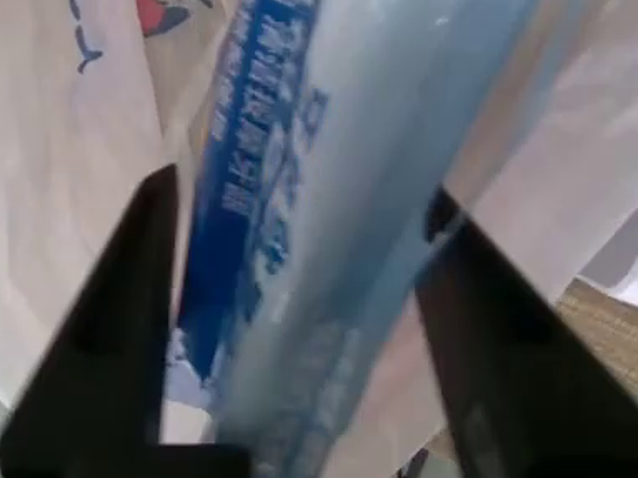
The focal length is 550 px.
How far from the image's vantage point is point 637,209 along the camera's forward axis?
154 mm

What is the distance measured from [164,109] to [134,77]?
0.022 meters

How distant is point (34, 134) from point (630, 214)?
0.166 m

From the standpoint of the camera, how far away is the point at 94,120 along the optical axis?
0.171 m

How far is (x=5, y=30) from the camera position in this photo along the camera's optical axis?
0.436 ft

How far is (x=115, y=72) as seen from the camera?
18.1cm

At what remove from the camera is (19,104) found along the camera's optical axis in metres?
0.140

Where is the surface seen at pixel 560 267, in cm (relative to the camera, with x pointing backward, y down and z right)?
(-18.0, 0.8, 7.4)

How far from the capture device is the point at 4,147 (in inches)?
5.32

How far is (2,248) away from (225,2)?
0.131 meters

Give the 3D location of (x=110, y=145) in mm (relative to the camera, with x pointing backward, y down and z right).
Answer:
(-178, -32, -72)

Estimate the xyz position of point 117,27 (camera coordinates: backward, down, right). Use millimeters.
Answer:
(-182, -76, -72)

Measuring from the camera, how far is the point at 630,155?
6.37 inches

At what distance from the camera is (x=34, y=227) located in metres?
0.143

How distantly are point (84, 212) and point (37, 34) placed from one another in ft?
0.181

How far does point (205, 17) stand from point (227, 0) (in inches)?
0.43

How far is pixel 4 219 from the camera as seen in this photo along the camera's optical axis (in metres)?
0.135
